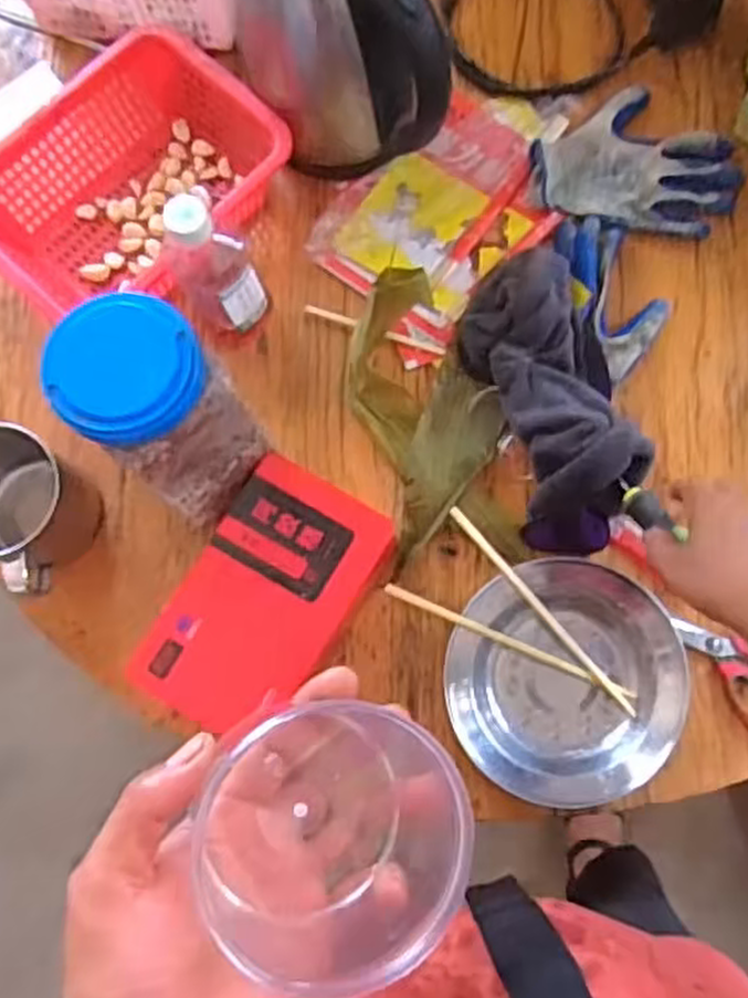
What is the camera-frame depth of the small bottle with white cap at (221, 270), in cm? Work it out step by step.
Edge pixels: (179, 194), (245, 333)
True size across the view ≈ 12.4 cm
Size in pixels = √((245 - 179)² + (333 - 194)²) = 154 px
Focal length ≈ 840 px
Distance = focal length · true size / size in pixels = 840 · 12.4 / 154 = 67.6 cm
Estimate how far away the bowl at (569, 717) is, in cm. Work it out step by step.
Edge pixels: (566, 557), (566, 812)
True size across the view ≈ 20.7 cm
Size in pixels = 812 - 557 = 255 px
Distance = focal length · true size / size in pixels = 840 · 20.7 / 255 = 68.2 cm
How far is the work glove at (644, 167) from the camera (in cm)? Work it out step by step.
Edge pixels: (532, 170), (741, 170)
True size across the view ≈ 19.3 cm
Size in pixels = 741 - 532 = 209 px
Distance = focal length · true size / size in pixels = 840 · 19.3 / 209 = 77.6 cm
